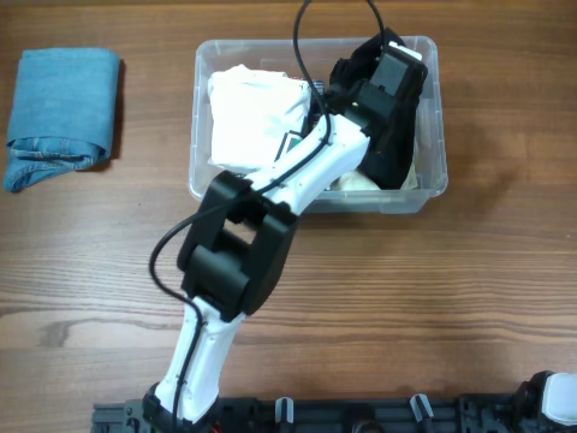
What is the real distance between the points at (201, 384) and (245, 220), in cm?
21.2
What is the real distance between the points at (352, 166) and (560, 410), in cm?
37.4
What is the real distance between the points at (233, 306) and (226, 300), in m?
0.009
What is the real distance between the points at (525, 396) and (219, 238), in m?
0.445
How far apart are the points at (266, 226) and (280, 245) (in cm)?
2.2
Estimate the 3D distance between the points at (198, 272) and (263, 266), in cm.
7.4
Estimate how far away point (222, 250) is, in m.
0.544
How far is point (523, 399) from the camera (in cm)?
70.7
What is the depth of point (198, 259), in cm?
54.3
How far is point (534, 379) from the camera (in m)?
0.733
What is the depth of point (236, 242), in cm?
55.6
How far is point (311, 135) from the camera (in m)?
0.615
